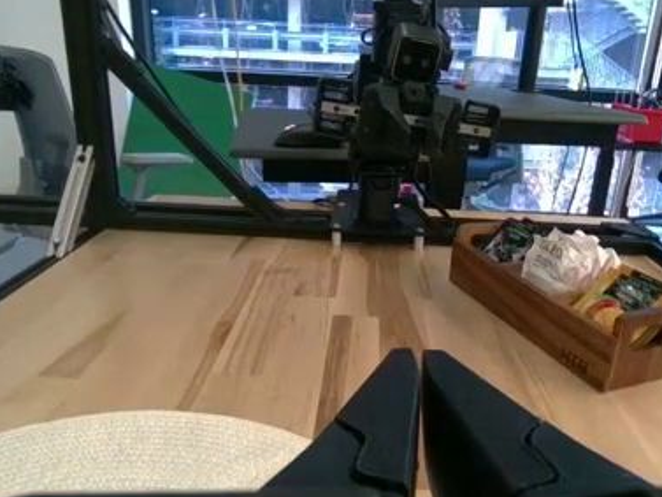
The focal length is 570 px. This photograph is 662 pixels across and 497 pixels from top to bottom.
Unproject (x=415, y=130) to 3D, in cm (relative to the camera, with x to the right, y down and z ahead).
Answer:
(8.4, -11.5, 56.2)

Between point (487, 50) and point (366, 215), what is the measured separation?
8.451ft

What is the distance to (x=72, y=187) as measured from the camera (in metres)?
0.72

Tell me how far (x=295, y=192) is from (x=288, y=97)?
2.60 meters

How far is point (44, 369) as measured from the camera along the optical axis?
1.457ft

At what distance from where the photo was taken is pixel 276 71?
3.46 m

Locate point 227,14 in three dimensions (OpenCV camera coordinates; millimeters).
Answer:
(-589, -1344, 3392)

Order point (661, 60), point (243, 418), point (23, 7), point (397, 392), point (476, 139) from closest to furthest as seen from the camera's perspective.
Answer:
point (397, 392) < point (243, 418) < point (476, 139) < point (23, 7) < point (661, 60)

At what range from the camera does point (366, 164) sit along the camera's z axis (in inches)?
28.49

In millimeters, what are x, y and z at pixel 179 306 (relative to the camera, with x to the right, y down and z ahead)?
(-143, 56, 553)

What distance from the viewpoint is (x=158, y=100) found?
737mm

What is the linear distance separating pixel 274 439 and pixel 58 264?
39.9 centimetres

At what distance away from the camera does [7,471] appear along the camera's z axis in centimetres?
33.7

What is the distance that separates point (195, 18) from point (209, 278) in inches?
124.96

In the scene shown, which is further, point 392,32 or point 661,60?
point 661,60

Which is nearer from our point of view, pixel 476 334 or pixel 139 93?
pixel 476 334

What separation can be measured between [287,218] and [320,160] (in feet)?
0.90

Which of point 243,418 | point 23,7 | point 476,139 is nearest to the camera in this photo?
point 243,418

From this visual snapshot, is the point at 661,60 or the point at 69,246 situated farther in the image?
the point at 661,60

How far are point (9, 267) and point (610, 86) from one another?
354.6 centimetres

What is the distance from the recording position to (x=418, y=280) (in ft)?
2.07

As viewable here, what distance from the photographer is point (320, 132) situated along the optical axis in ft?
1.93

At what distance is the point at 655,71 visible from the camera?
129.88 inches
